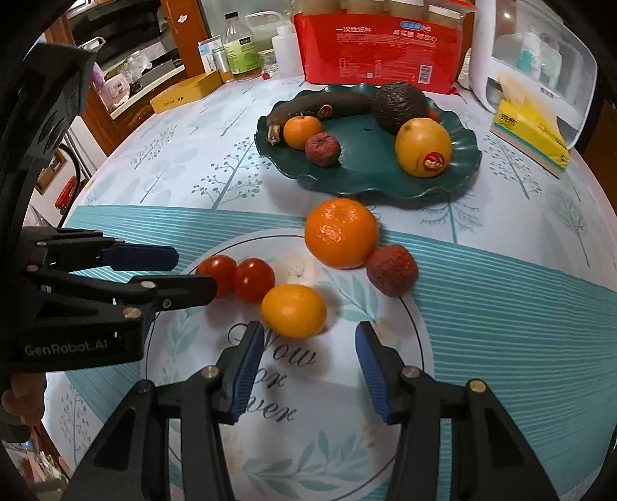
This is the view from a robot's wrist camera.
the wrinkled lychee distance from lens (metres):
0.123
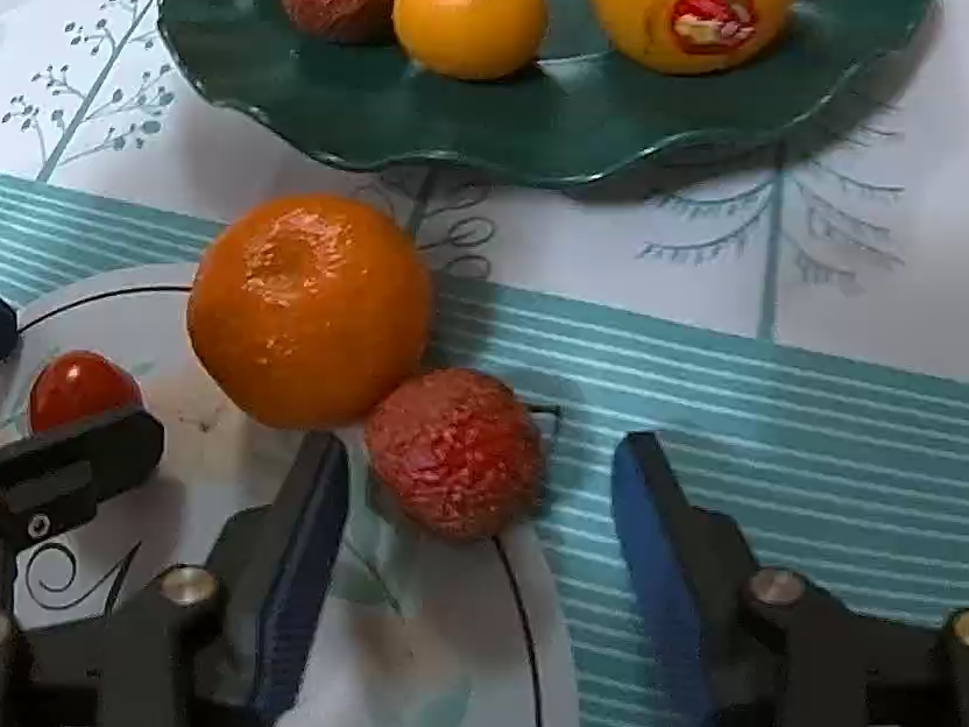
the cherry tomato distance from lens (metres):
0.129
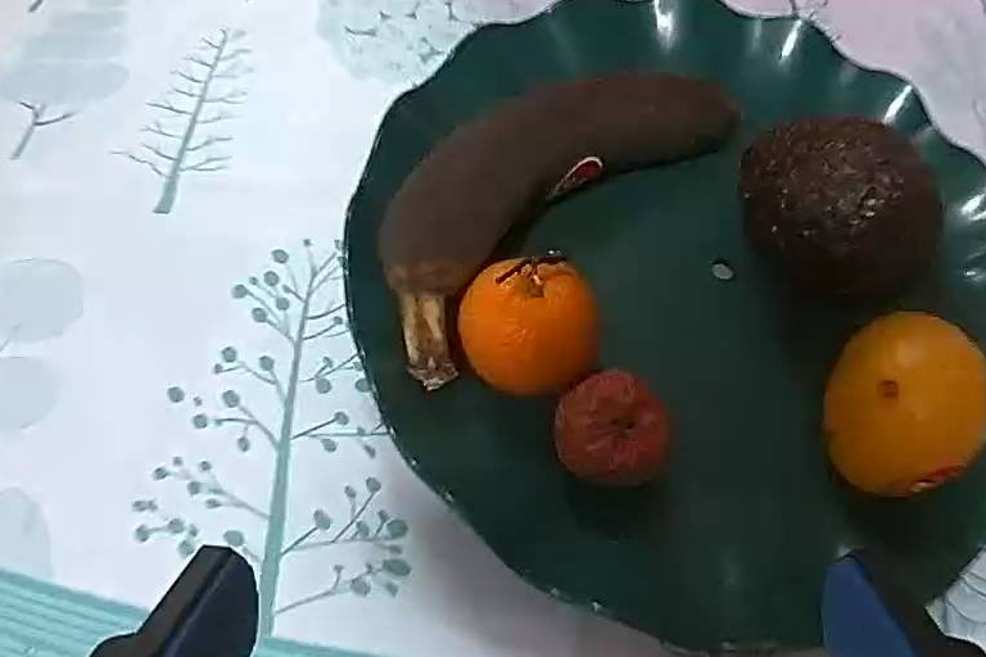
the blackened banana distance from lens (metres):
0.234
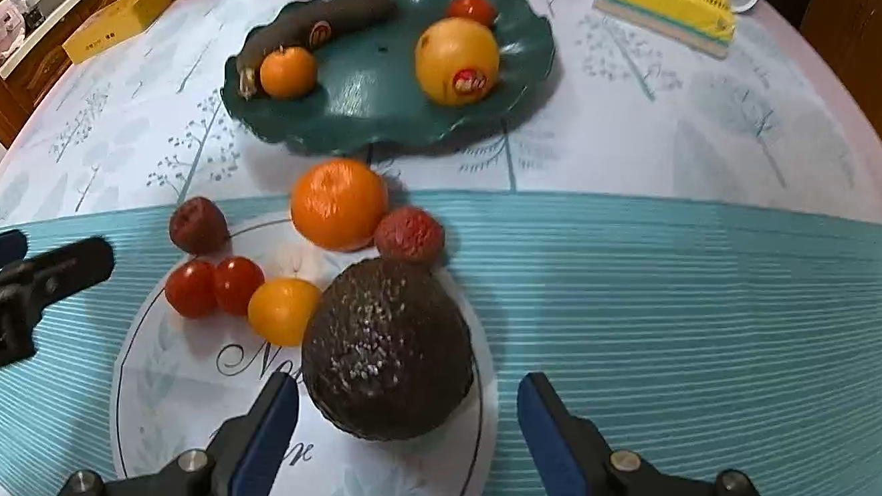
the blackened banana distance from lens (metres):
0.272
